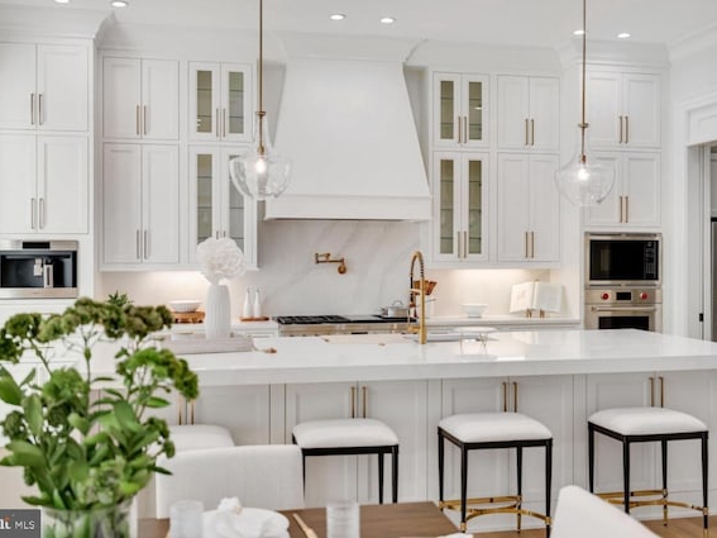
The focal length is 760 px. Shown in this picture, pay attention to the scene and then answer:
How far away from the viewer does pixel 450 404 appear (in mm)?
3428

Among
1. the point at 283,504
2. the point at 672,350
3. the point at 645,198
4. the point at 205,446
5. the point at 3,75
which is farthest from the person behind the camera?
the point at 645,198

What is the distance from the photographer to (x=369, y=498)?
3324mm

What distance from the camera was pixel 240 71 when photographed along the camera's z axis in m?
5.48

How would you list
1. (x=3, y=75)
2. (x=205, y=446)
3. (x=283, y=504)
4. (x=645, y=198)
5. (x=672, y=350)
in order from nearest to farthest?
(x=283, y=504)
(x=205, y=446)
(x=672, y=350)
(x=3, y=75)
(x=645, y=198)

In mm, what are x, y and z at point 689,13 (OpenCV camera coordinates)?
(2168, -1671, 4971)

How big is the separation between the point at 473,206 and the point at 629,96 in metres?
1.45

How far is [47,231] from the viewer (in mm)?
5018

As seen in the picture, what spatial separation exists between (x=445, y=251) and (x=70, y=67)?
2.94m

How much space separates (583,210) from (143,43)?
3408 mm

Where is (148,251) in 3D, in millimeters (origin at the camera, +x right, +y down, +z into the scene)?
(-1480, -125, 5354)

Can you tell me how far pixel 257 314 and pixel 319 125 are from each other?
1.46 metres

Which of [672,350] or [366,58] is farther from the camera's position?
[366,58]

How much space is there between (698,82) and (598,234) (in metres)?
1.29

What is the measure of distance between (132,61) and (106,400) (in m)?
4.61

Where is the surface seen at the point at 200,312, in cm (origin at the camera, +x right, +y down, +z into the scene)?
(-115, 31, 555)

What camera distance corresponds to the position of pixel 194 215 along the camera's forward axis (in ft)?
17.8

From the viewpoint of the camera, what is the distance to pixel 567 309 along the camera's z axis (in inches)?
231

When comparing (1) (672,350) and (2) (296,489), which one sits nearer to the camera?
(2) (296,489)

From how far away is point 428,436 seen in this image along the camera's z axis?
3405 mm

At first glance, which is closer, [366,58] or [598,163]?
[598,163]

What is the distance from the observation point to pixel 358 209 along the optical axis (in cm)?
545

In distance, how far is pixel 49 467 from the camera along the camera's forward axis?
46.2 inches
